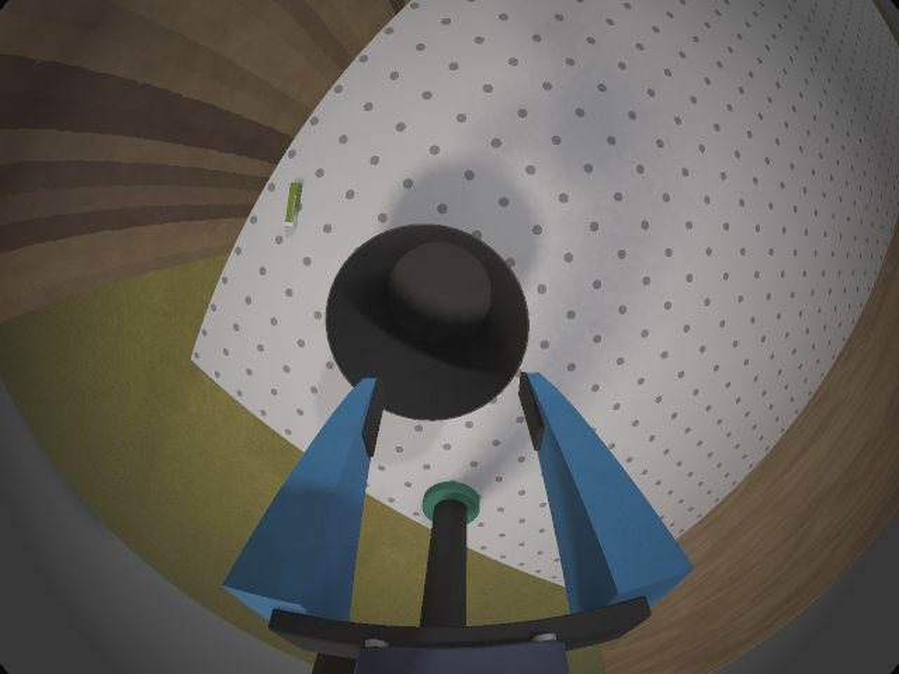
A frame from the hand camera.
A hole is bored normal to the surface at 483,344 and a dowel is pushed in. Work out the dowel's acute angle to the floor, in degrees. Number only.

11

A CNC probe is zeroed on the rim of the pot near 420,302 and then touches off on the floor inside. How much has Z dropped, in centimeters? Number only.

14.0

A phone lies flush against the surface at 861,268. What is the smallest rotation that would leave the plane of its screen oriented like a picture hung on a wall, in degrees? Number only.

90

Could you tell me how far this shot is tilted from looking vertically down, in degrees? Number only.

19

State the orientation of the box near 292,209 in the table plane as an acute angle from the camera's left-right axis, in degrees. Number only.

79

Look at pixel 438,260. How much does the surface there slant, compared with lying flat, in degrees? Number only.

0

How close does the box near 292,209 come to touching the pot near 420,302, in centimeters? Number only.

12.8

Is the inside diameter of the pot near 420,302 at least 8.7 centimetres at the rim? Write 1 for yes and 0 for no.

1

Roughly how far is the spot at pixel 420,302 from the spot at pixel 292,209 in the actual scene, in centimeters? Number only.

19.3

